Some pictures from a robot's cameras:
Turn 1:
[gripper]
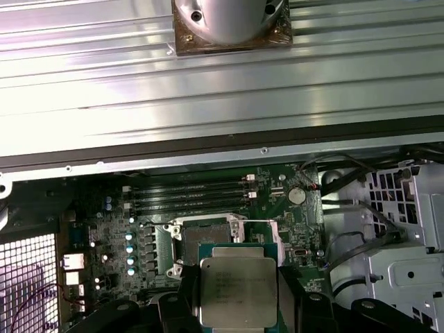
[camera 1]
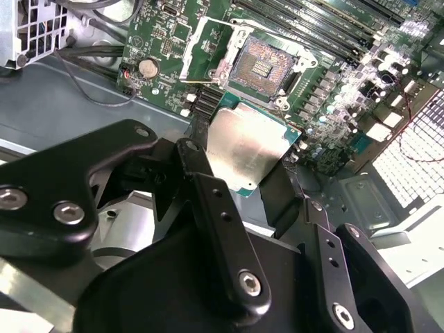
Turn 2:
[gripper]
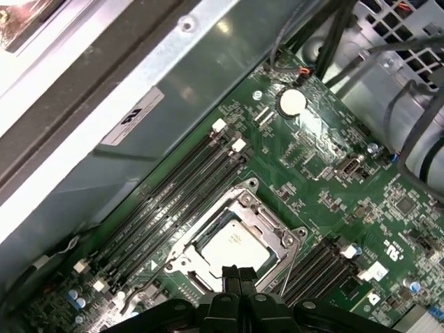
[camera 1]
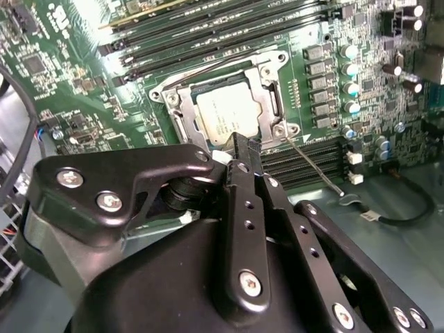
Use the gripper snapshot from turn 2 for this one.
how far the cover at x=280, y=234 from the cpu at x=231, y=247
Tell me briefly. Estimated: 4.0 cm.
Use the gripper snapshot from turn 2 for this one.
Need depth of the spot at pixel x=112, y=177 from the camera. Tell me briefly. 15.4 cm from the camera.
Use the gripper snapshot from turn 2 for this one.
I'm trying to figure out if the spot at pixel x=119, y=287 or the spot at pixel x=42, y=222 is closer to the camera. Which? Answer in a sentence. I'd say the spot at pixel x=42, y=222.
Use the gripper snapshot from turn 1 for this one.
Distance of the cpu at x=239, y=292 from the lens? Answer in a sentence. Its depth is about 15.0 cm.
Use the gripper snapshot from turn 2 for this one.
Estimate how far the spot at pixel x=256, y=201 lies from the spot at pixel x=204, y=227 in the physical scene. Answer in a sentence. It comes to 4.6 cm.
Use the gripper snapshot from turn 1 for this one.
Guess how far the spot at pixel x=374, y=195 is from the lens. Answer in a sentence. I'd estimate 32.8 cm.
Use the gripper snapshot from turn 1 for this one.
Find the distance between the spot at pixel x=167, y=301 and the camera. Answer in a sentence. The spot at pixel x=167, y=301 sits about 10.1 cm away.
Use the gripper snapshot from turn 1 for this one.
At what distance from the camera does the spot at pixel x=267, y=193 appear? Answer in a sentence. It's about 33.4 cm away.
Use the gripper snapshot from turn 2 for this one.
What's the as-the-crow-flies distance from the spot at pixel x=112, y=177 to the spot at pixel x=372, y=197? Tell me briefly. About 19.4 cm, straight-line.
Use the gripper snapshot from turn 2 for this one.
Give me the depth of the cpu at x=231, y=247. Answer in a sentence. That's 21.1 cm.
